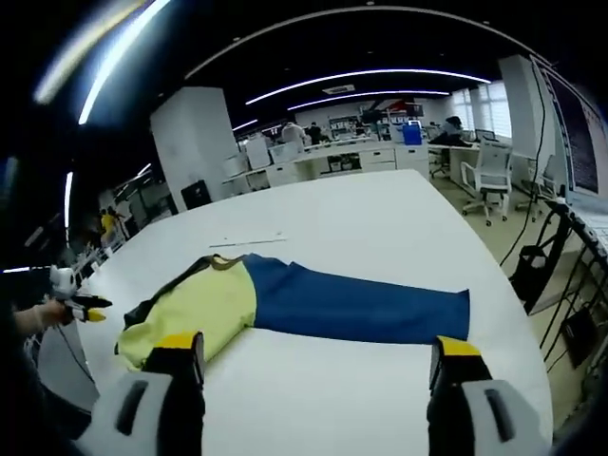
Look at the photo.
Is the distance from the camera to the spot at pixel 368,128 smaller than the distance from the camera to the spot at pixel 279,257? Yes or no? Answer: no
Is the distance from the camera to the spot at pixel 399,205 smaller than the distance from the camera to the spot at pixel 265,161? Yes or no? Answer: yes
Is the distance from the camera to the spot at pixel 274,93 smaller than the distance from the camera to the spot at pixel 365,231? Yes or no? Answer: no
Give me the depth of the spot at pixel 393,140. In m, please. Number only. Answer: 2.36
